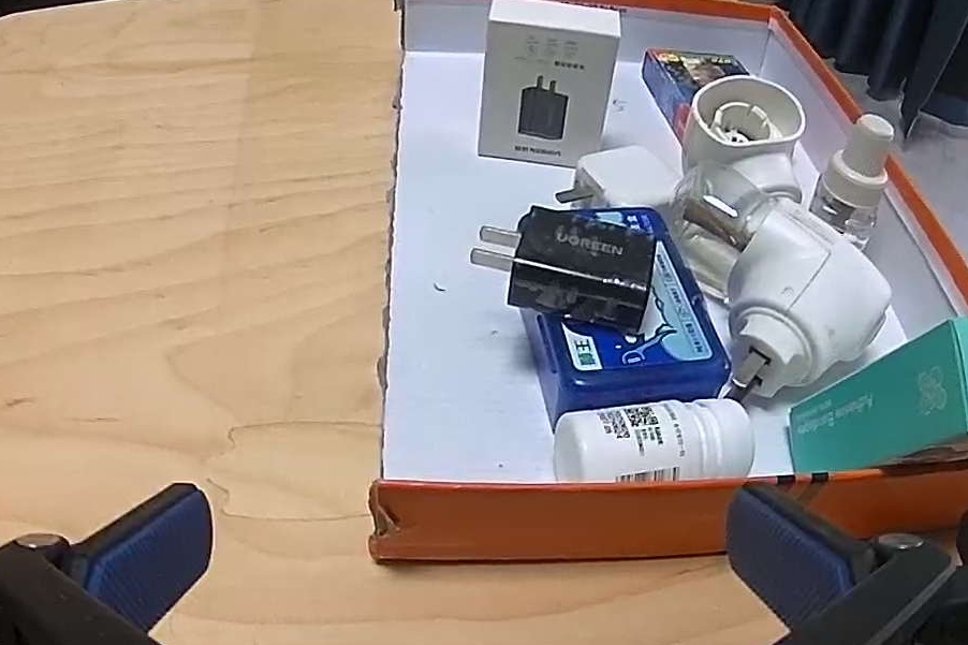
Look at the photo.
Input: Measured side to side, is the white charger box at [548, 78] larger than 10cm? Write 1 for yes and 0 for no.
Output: 0
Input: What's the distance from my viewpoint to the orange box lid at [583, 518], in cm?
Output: approximately 18.6cm
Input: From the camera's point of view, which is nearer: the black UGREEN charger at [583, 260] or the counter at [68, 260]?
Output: the black UGREEN charger
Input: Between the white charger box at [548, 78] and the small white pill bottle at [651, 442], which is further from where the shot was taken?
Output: the white charger box
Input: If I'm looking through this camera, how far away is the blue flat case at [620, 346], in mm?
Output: approximately 224mm
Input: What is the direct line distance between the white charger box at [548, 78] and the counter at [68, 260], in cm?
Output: approximately 19.9cm
